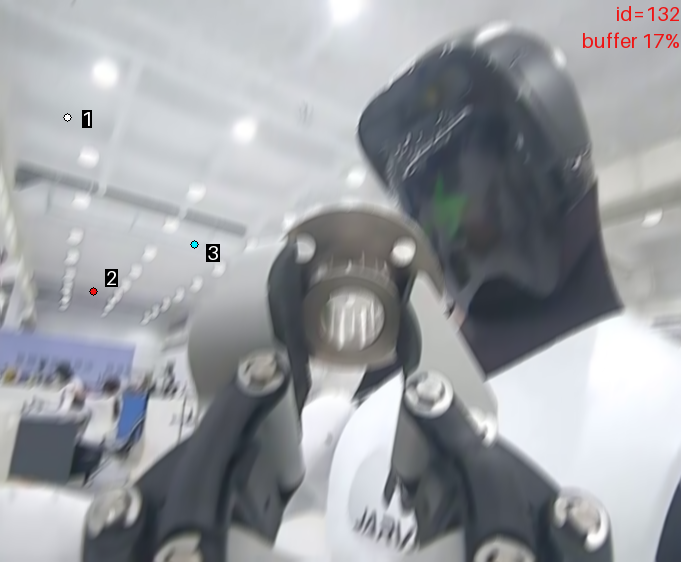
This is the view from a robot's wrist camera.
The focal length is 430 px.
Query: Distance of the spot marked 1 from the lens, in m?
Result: Around 6.14m.
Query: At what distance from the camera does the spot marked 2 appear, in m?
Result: That's 8.08m.
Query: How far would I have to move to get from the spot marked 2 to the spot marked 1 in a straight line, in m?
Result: 3.31m
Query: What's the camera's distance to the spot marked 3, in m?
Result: About 8.40m.
